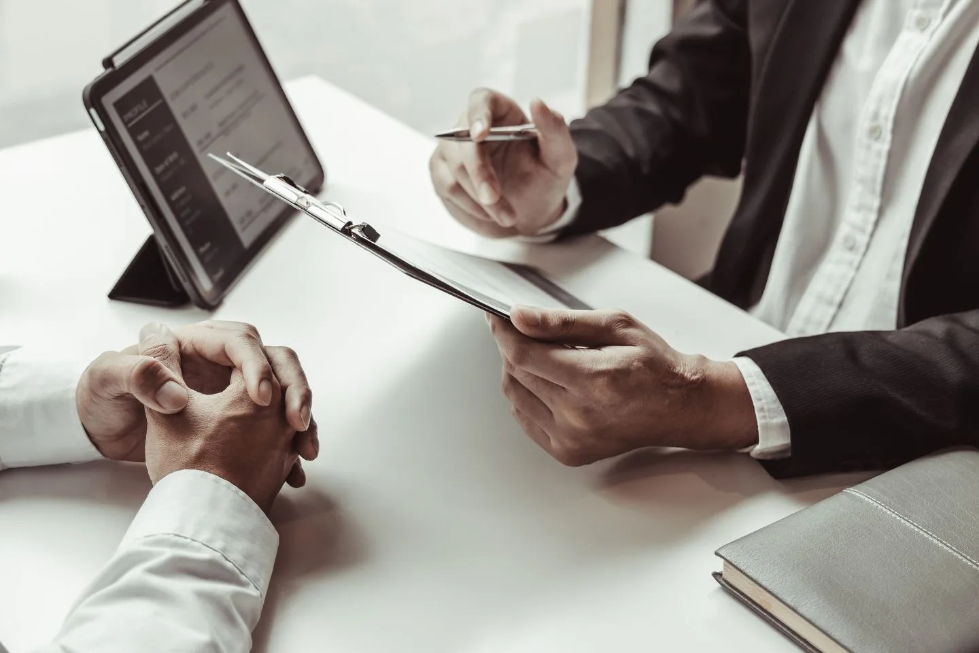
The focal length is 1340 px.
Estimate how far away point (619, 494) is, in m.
0.95
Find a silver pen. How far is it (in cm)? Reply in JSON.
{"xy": [493, 133], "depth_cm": 113.1}
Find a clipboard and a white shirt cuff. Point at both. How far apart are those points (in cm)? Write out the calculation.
Clipboard: at (393, 256), depth ≈ 87.0 cm
White shirt cuff: at (209, 521), depth ≈ 86.8 cm
Offset across the image ≈ 20.9 cm
Depth offset = 87.0 - 86.8 = 0.2 cm
Distance = √(offset across the image² + depth offset²) = √(20.9² + 0.2²) = 20.9 cm
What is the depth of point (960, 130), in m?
1.08
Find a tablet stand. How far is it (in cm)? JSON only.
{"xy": [150, 280], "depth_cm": 111.7}
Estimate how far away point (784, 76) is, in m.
1.23
